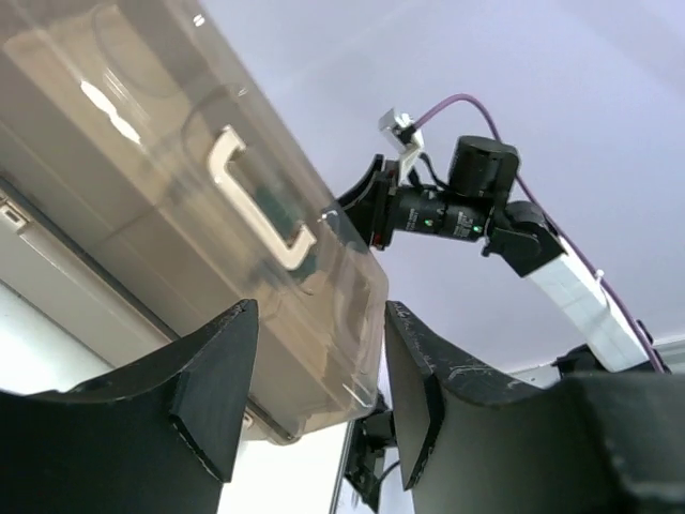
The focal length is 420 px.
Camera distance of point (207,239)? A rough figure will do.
0.29 m.
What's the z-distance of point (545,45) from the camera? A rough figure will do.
0.60 m.
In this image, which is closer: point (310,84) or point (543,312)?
Point (310,84).
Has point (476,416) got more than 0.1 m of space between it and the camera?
Nope.
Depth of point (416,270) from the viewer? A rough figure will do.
0.89 m.
